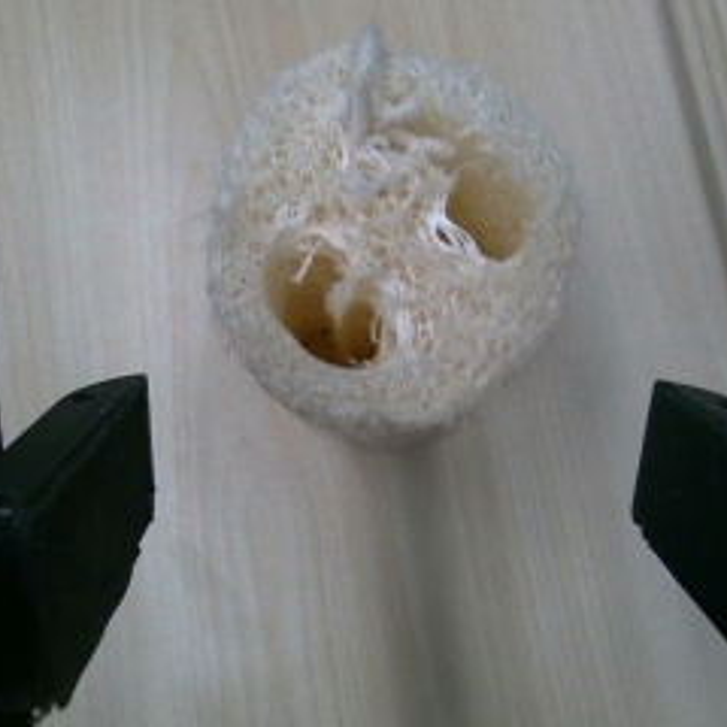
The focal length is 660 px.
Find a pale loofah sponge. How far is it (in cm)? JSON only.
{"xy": [389, 243], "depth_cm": 10.1}
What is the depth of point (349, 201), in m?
0.101
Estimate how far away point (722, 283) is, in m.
0.176
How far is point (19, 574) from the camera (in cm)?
6.3
